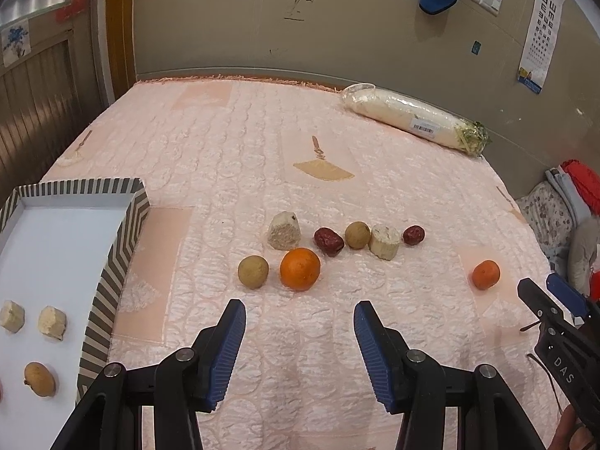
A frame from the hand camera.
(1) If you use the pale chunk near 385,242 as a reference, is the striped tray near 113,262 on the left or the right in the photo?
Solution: left
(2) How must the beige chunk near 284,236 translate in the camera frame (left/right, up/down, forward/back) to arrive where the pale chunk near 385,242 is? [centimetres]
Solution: right by 9.2cm; down by 0.5cm; forward by 1.0cm
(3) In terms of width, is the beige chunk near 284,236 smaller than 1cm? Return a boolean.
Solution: false
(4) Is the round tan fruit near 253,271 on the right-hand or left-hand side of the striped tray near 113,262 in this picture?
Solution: right
